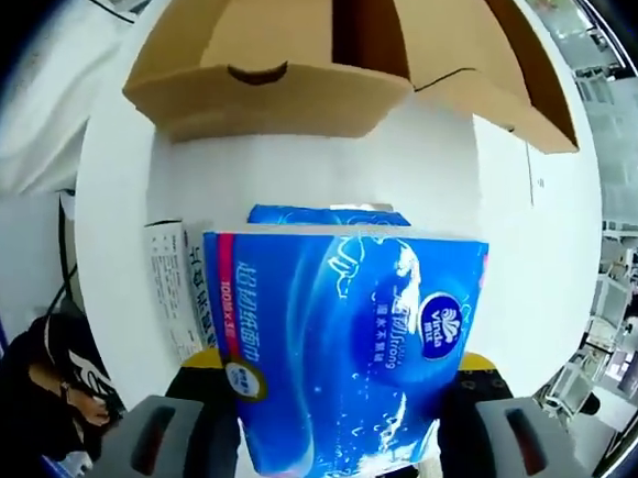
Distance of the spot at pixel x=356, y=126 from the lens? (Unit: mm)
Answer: Approximately 149 millimetres
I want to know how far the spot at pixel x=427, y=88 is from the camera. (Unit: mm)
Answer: Approximately 88 millimetres
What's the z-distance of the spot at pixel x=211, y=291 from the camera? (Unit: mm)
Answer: Approximately 61 millimetres
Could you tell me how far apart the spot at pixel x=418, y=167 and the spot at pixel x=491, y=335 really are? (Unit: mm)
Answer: Approximately 237 millimetres
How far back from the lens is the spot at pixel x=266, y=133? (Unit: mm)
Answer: Approximately 167 millimetres
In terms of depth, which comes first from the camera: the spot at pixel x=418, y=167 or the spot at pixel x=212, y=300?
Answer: The spot at pixel x=212, y=300
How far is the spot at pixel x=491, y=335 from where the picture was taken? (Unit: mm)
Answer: Approximately 223 millimetres
